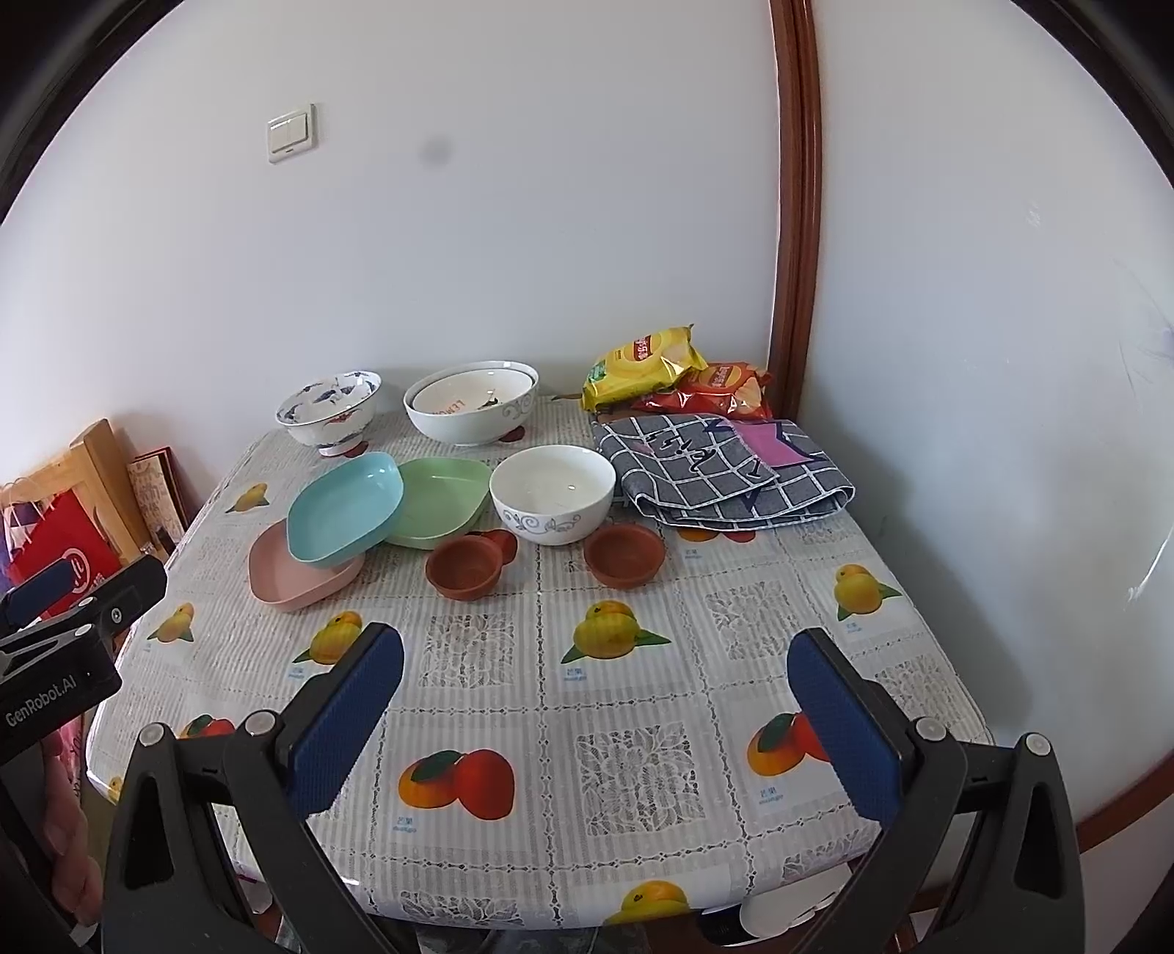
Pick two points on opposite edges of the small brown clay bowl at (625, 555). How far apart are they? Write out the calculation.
Physical size: about 7.0 cm
Opposite edges: (585, 556), (664, 556)
Size in pixels = 664 - 585 = 79 px
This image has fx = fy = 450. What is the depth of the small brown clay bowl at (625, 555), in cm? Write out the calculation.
Distance from the camera = focal length * physical size / size in pixels = 450 * 7.0 / 79 = 39.9 cm
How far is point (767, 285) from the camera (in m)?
0.689
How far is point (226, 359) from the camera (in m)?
0.601
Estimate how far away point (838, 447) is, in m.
0.658
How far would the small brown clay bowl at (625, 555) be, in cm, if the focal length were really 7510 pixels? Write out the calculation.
Distance from the camera = focal length * physical size / size in pixels = 7510 * 7.0 / 79 = 665.4 cm
